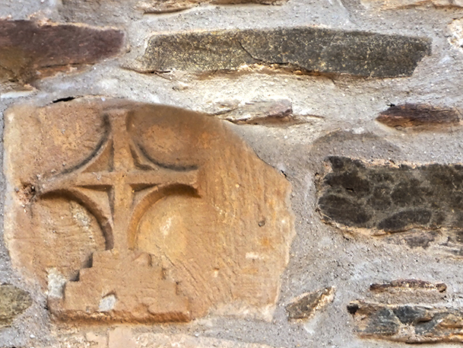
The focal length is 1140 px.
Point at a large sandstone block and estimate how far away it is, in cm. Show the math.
Position in the image: (144, 212)
Opposite edges: (7, 169), (287, 258)
Apparent size = sqrt((287 - 7)^2 + (258 - 169)^2) = 294 px
Physical size ≈ 39.3 cm
Distance from the camera = focal length * physical size / apparent size = 1140 * 39.3 / 294 = 152.4 cm
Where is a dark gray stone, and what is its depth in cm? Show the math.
Position in the image: (286, 52)
Opposite edges: (145, 52), (428, 52)
Apparent size = 428 - 145 = 283 px
Physical size ≈ 38.7 cm
Distance from the camera = focal length * physical size / apparent size = 1140 * 38.7 / 283 = 155.9 cm
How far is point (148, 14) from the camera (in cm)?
156.8
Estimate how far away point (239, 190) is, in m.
1.527
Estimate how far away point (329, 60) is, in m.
1.553
